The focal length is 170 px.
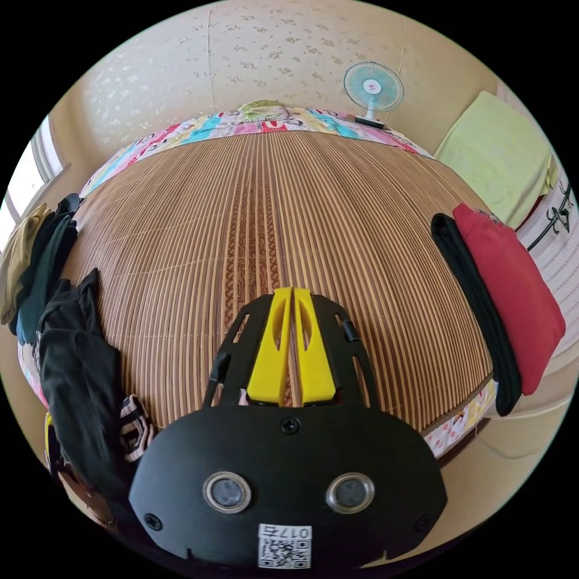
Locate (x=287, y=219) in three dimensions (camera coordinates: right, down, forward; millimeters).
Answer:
(-2, -114, 241)

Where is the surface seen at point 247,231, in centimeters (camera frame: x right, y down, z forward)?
(-5.9, -9.1, 22.9)

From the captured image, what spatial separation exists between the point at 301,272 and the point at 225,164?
0.366m

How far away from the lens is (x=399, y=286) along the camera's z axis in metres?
0.200

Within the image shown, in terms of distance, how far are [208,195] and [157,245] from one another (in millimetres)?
135

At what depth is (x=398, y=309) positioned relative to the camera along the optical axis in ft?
0.607

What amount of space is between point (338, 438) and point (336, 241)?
0.228m

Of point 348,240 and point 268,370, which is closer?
point 268,370

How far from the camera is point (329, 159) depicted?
1.150 ft

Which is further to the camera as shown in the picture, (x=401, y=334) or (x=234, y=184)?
(x=234, y=184)

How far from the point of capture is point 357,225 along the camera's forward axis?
0.241m

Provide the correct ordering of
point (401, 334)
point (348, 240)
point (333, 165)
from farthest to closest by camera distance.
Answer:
point (333, 165) → point (348, 240) → point (401, 334)

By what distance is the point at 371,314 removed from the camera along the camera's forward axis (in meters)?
0.182

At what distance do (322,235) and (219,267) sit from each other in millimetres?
148

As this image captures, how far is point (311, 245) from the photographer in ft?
0.720

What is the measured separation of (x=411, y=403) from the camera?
0.136 metres

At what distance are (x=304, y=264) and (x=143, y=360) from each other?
0.233 meters

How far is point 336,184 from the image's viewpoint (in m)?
0.292

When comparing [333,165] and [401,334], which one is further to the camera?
[333,165]

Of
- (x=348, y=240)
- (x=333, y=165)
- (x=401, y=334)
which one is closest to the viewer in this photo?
(x=401, y=334)

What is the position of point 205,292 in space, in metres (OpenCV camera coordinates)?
(-0.099, -0.004, 0.188)

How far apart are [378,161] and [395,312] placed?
505 millimetres

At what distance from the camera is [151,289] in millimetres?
187
